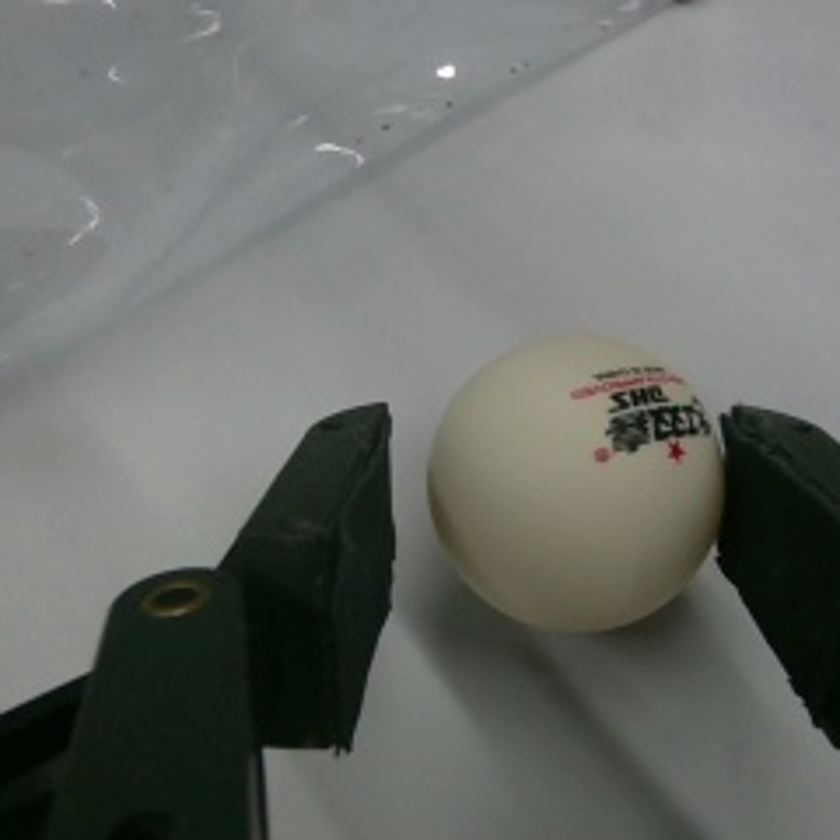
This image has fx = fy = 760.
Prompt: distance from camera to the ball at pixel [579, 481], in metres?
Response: around 0.076 m

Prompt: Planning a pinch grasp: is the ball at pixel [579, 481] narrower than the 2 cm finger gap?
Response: no

